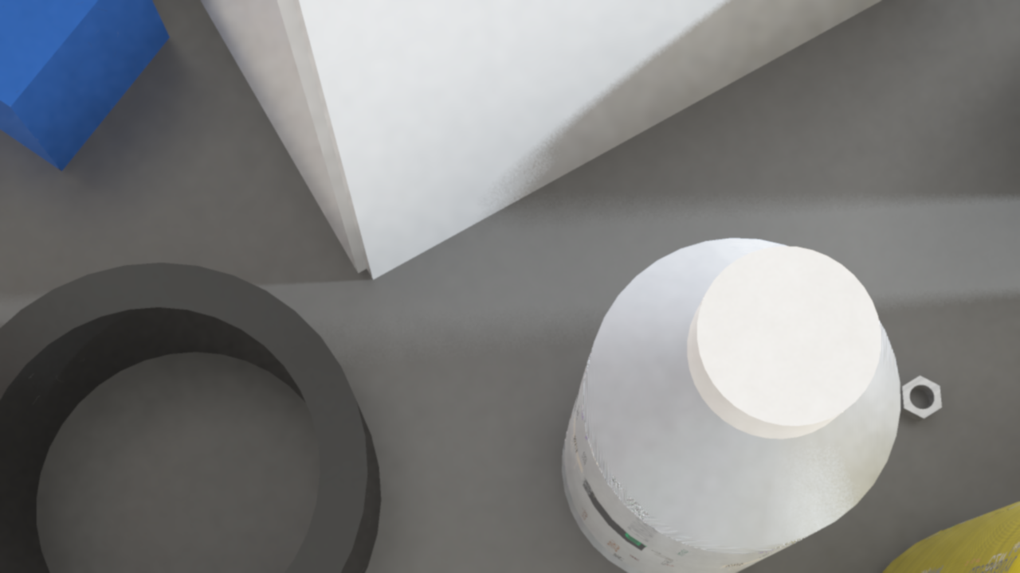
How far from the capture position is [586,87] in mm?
363

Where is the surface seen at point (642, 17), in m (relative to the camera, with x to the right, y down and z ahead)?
(0.029, -0.058, 0.340)

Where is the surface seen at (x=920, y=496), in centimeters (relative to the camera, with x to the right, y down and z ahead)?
(10.4, 5.3, 39.8)

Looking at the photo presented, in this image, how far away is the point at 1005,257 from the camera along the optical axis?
1.361 ft

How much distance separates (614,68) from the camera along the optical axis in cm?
36.1

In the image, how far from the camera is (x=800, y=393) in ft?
0.828

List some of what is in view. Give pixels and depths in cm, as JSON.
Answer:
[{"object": "nut", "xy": [931, 395], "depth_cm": 40.2}]

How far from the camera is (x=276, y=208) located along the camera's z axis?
415 mm

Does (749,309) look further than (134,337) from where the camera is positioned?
No

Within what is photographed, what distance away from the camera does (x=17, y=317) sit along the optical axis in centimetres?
35.7

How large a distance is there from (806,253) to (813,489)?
4.9 cm

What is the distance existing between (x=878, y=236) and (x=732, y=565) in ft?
0.392

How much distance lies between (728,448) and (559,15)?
96 millimetres

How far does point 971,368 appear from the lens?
1.335 ft

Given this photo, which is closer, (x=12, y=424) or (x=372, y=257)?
(x=12, y=424)

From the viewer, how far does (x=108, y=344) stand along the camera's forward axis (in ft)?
1.244

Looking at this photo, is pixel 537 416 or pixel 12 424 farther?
pixel 537 416

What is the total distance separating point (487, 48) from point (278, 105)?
0.075m
